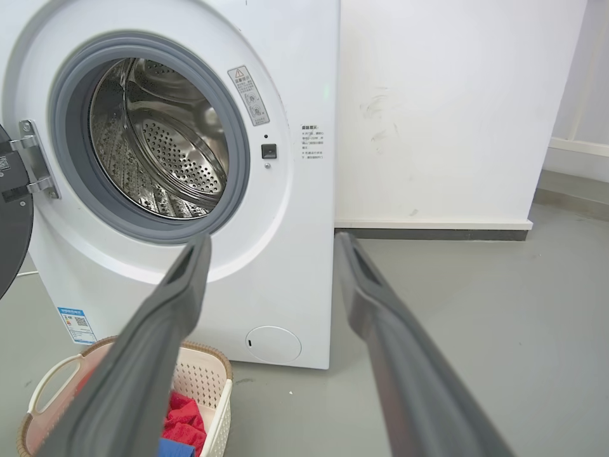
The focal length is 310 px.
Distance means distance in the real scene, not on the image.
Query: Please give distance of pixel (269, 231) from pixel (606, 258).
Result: It comes to 113.7cm.
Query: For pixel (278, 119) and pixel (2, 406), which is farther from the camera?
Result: Pixel (2, 406).
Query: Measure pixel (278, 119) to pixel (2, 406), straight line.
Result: I'd say 82.5cm.
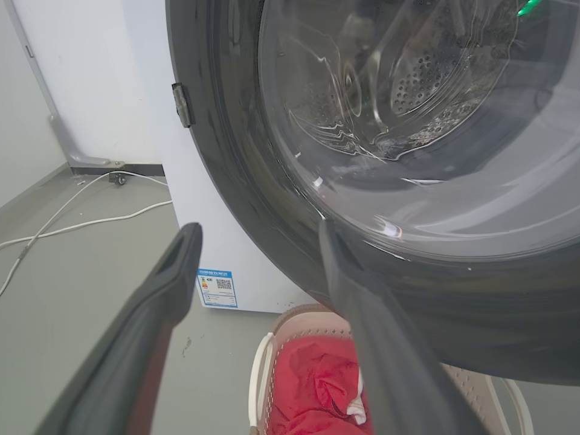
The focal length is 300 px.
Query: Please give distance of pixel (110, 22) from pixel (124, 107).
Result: It comes to 25.6cm.
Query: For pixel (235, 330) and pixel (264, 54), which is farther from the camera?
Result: Pixel (235, 330).
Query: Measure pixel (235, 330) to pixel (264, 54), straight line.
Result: I'd say 49.8cm.
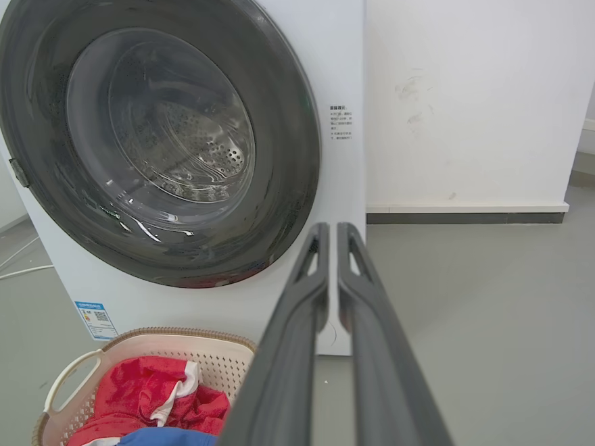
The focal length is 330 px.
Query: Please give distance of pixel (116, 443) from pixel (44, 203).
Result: It comes to 38.5cm.
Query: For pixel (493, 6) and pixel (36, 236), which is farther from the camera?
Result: Pixel (36, 236).
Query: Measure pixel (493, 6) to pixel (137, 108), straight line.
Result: I'd say 90.7cm.
